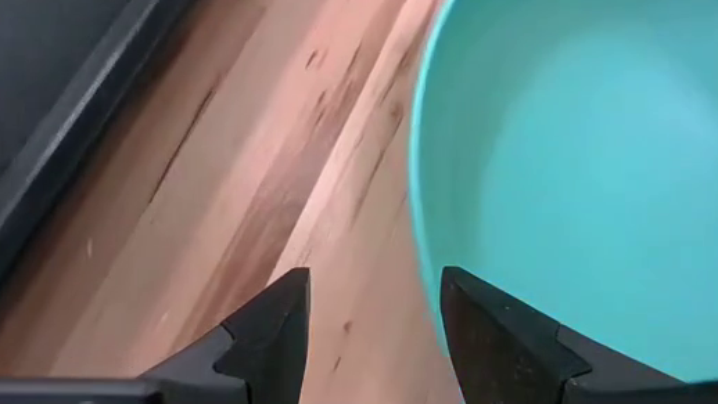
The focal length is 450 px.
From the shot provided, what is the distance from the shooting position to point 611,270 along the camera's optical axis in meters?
0.177

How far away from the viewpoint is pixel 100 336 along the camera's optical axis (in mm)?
127

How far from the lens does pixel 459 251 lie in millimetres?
158

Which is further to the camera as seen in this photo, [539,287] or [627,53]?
[627,53]

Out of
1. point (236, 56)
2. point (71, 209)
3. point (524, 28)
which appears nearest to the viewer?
point (71, 209)

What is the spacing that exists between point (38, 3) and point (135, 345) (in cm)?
11.2

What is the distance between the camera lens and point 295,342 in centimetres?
8.4

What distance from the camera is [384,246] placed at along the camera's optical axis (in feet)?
0.530

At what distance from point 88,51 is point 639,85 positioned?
21.0 cm

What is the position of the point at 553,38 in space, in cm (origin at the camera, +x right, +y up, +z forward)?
(7.8, 6.6, 18.3)

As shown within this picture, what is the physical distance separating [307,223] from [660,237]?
0.465ft

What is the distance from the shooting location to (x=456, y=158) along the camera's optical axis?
0.163m

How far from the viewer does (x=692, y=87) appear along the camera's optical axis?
19.5 cm

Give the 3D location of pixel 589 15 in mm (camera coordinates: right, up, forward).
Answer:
(94, 76, 188)

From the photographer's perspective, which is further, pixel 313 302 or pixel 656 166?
pixel 656 166

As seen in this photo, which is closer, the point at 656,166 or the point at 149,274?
the point at 149,274

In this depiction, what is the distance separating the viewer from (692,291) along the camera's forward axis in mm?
180

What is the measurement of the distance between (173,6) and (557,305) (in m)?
0.165

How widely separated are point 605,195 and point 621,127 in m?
0.030

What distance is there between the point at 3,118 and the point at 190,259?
0.068 metres

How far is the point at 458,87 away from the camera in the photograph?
6.42 inches

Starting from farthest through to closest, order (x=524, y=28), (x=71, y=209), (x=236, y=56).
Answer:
1. (x=524, y=28)
2. (x=236, y=56)
3. (x=71, y=209)

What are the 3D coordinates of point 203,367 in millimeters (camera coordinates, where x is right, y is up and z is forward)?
(-21, -22, 58)
